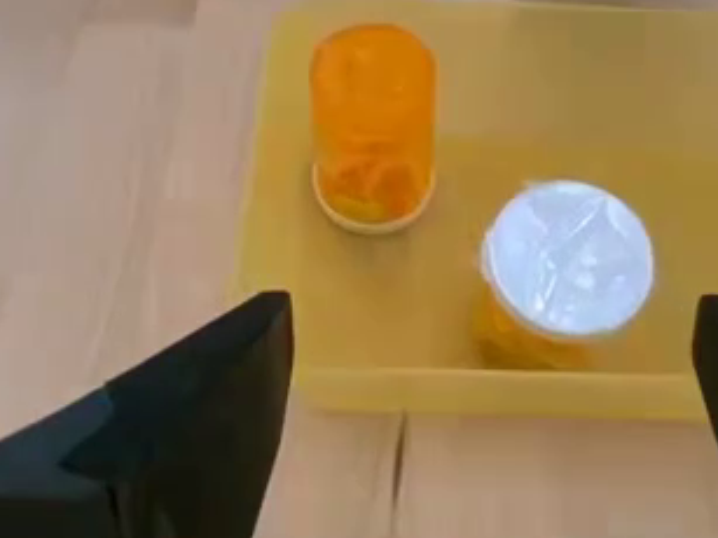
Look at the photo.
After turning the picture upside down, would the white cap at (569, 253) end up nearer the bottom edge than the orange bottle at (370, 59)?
no
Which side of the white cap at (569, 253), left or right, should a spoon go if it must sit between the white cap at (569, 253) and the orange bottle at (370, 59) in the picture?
left
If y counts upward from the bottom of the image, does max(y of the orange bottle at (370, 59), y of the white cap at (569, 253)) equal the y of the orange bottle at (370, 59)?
yes
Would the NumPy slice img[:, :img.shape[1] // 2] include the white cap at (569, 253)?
no
